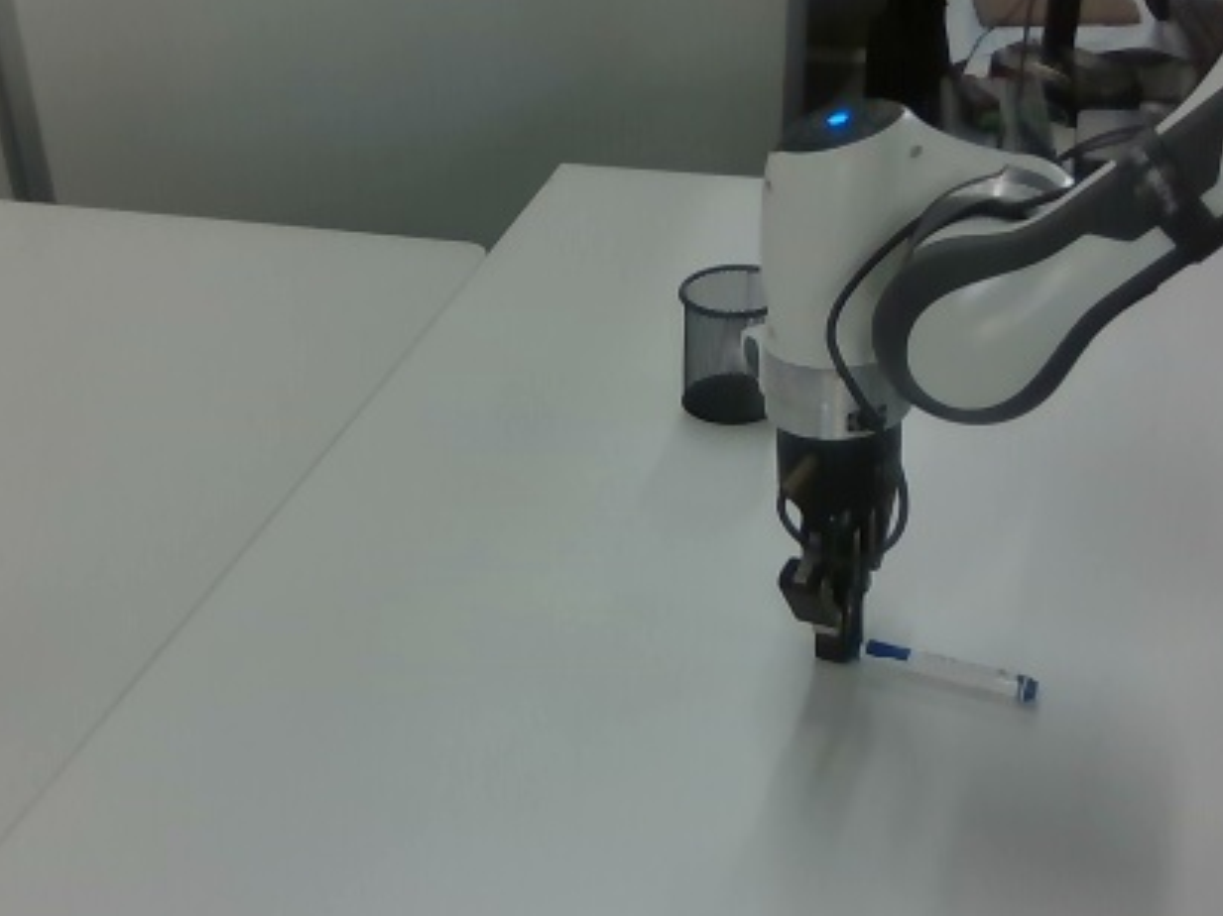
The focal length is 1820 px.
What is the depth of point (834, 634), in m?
1.168
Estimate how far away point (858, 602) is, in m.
1.183
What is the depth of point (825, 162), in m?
0.969
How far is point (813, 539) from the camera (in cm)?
111.4
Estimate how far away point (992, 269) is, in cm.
89.3
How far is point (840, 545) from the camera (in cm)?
112.1
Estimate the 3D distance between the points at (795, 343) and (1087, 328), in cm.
18.3
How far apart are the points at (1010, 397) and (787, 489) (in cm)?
20.9
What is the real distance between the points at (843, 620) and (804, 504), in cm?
9.6
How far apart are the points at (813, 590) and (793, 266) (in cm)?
20.3
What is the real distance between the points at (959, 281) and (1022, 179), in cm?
10.8
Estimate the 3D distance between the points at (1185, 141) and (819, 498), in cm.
31.3
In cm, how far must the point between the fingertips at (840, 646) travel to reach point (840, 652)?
1.9
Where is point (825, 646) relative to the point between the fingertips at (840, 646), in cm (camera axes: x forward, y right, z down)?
-2.0, -1.4, 0.0
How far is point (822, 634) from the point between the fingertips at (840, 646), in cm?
3.3
